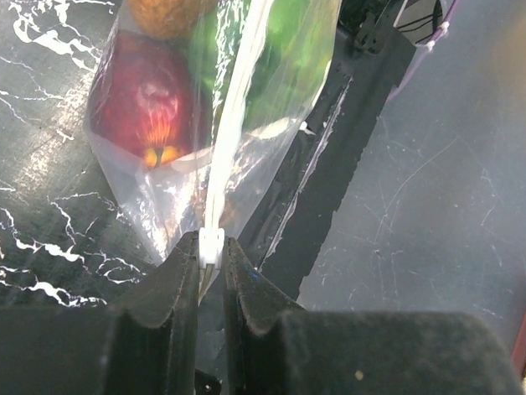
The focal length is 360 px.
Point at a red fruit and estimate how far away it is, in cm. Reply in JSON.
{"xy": [141, 111], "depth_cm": 19.8}
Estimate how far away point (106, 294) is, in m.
0.330
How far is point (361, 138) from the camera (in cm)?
42.4
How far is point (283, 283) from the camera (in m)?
0.385
